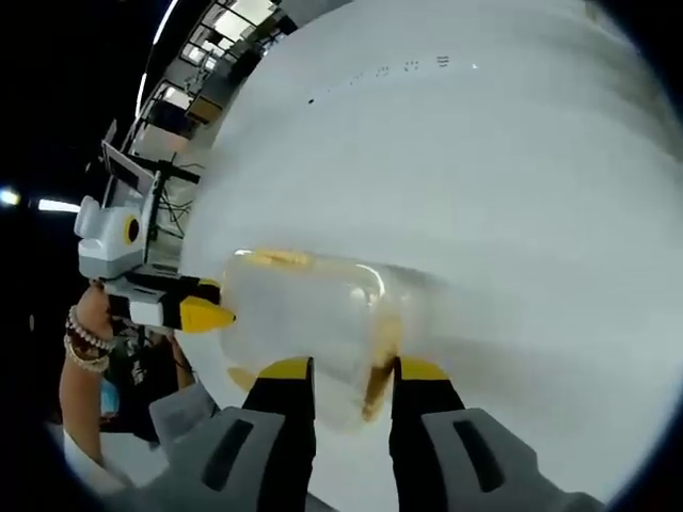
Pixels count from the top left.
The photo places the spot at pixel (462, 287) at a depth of 15.6 centimetres.
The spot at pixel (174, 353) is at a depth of 66.5 centimetres.
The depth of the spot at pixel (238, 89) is 317.3 centimetres.
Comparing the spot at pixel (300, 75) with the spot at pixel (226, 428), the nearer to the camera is the spot at pixel (226, 428).
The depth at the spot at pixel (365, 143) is 22.8 centimetres.
